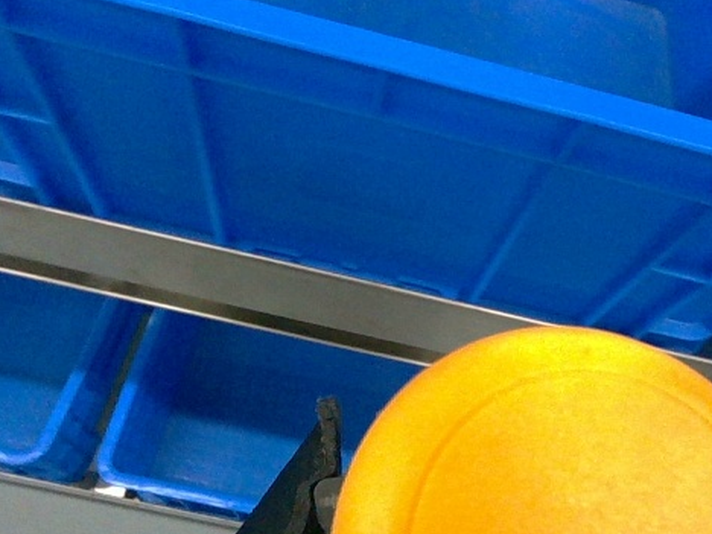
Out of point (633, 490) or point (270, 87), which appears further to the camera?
point (270, 87)

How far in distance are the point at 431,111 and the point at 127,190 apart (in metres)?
0.16

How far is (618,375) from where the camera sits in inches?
2.56

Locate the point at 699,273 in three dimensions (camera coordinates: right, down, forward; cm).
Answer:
(15.9, 0.3, 27.3)

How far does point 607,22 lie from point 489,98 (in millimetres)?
355

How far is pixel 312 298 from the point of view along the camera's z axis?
13.16 inches

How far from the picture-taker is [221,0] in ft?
0.65

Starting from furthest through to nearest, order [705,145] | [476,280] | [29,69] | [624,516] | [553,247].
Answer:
[476,280]
[553,247]
[29,69]
[705,145]
[624,516]

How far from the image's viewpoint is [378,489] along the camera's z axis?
66 mm

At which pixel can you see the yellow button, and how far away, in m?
(584, 505), 0.062 m

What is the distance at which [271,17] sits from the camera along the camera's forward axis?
0.650ft

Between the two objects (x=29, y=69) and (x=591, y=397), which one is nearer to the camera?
(x=591, y=397)

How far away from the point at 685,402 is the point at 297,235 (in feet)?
0.81

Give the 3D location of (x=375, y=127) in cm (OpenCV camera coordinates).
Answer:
(0.7, -5.1, 22.8)

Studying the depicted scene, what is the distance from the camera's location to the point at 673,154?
0.702ft

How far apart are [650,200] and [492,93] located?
8.7 centimetres

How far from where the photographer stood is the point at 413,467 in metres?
0.07

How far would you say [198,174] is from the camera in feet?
0.90
